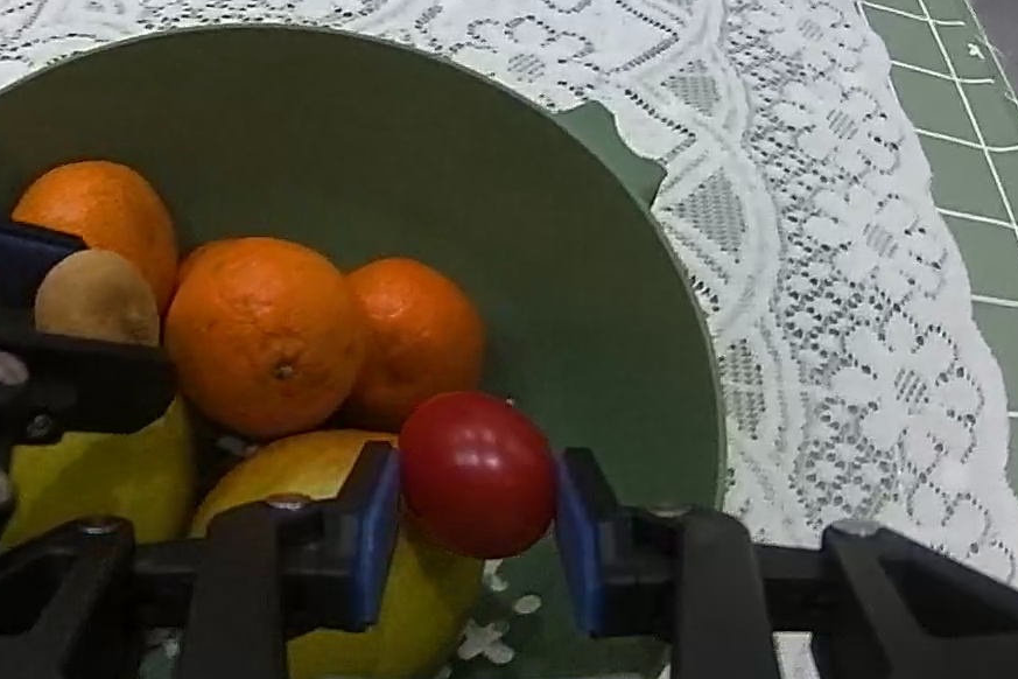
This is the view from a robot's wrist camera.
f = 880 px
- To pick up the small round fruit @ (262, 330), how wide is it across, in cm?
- Around 4 cm across.
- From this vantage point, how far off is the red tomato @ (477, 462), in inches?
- Estimated at 6 in.
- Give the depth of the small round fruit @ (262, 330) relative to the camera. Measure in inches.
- Somewhere near 7 in.
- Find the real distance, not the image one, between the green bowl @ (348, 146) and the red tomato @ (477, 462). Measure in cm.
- ~11 cm
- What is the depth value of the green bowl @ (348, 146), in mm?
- The green bowl @ (348, 146) sits about 229 mm away.
